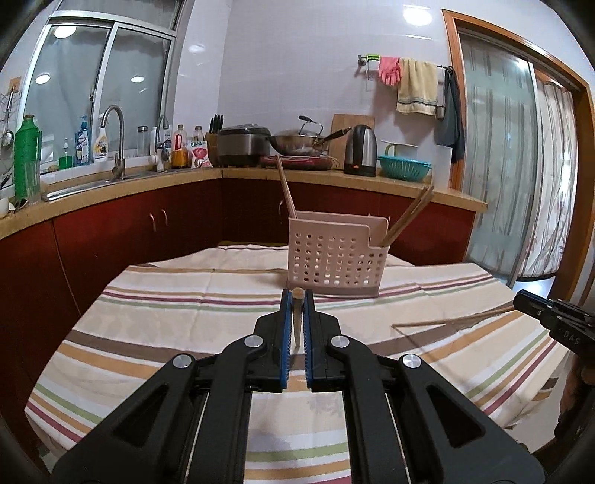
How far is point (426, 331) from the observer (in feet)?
1.07

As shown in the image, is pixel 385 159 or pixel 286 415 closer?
pixel 286 415

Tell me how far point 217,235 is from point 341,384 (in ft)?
3.61

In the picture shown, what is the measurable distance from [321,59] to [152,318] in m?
1.62

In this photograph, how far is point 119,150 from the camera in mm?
847

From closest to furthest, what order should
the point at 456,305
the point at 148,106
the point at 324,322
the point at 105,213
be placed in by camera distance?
the point at 324,322
the point at 456,305
the point at 105,213
the point at 148,106

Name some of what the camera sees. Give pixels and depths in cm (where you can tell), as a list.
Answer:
- chopstick (298, 317)
- holder (334, 256): 39.8 cm

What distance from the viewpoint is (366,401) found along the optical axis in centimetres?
4.8

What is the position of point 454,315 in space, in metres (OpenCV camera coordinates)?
(0.307, 0.148, 0.357)

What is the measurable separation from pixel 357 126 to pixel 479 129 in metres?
1.08

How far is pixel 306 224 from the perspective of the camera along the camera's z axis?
0.38m

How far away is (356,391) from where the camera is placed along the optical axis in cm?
5.3

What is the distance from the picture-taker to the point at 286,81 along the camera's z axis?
1.30 metres

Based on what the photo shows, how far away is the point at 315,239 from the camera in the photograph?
390 mm

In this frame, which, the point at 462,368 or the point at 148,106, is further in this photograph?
the point at 148,106

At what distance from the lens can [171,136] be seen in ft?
3.71

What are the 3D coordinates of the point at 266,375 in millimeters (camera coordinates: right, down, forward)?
(-10, 43, 64)

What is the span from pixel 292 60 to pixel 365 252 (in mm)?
1530
